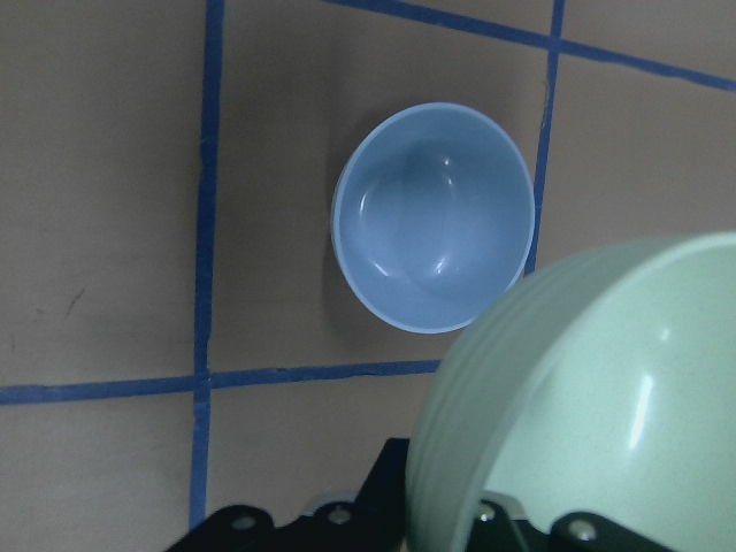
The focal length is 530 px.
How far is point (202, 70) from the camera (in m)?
0.307
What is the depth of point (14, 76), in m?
0.273
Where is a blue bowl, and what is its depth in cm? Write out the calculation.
Position in the image: (432, 201)
Edges: (353, 291), (512, 141)
Size in pixels = sqrt((512 - 353)**2 + (291 - 141)**2) = 219 px
Real size ~ 13.6 cm
Distance = focal length * real size / size in pixels = 530 * 13.6 / 219 = 32.9 cm
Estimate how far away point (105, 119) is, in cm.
29.2
